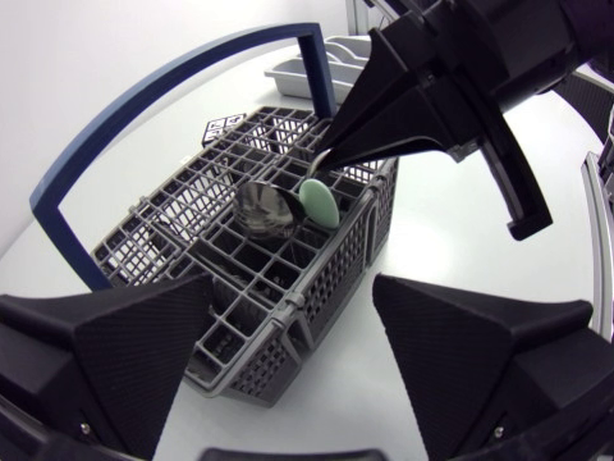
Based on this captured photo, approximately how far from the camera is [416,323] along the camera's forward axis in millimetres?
78

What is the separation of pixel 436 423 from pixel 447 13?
145mm

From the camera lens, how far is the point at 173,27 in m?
0.529

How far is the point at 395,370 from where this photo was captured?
213 mm

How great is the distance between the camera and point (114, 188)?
424 millimetres

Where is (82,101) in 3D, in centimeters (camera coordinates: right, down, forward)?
(-47.8, -26.6, 43.5)

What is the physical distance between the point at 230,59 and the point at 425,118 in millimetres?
815

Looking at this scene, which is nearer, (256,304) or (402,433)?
(256,304)

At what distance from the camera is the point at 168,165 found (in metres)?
0.439

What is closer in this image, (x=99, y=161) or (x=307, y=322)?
(x=307, y=322)

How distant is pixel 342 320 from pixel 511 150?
19.6cm

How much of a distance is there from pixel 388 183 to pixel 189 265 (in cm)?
14.7

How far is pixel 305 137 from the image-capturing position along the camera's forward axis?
22.3 centimetres

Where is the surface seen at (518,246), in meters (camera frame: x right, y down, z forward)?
(0.238, 0.023, 0.263)

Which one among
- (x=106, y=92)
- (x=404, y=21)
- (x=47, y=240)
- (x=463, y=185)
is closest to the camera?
(x=404, y=21)

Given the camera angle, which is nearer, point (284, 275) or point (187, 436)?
point (284, 275)

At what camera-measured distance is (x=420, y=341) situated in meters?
0.075

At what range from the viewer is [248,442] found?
0.186 metres

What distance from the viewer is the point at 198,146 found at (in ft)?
1.516

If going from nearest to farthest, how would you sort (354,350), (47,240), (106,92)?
1. (354,350)
2. (47,240)
3. (106,92)

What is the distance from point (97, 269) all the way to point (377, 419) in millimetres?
216

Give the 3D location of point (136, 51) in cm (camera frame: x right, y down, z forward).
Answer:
(-38.9, -40.3, 48.5)

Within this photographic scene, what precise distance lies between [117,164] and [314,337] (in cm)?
51.0
